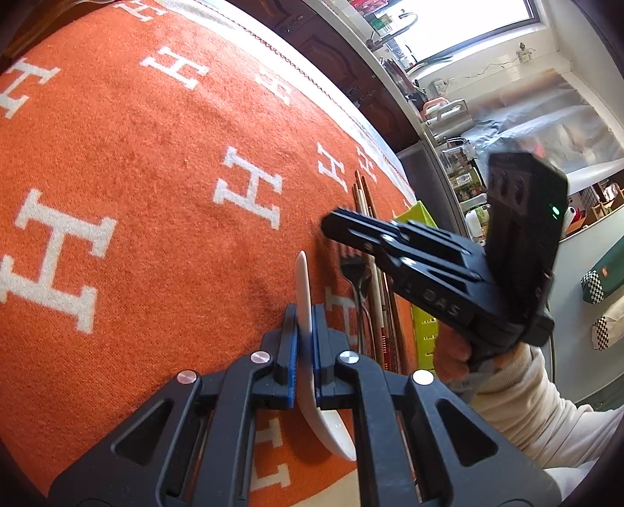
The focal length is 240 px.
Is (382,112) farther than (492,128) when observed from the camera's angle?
No

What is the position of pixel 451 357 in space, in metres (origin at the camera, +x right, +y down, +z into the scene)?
(0.105, 0.081, 0.135)

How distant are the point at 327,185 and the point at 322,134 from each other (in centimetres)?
7.8

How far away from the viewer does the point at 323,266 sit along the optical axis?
0.529 feet

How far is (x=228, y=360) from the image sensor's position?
3.49 inches

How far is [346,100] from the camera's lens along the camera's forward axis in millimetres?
416

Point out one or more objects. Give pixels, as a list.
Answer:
- white spoon (308, 351)

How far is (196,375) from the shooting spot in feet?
0.211

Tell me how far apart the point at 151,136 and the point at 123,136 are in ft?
0.053

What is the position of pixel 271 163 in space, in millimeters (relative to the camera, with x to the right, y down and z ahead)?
(-24, -55, 156)

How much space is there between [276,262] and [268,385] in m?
0.071

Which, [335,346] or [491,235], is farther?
[491,235]

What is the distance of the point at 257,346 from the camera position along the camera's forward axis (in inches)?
4.03

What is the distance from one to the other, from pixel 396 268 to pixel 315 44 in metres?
0.854

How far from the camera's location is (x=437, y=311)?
100 millimetres

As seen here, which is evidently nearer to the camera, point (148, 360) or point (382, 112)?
point (148, 360)

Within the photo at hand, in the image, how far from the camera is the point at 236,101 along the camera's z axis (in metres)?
0.150

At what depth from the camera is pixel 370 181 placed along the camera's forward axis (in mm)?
303
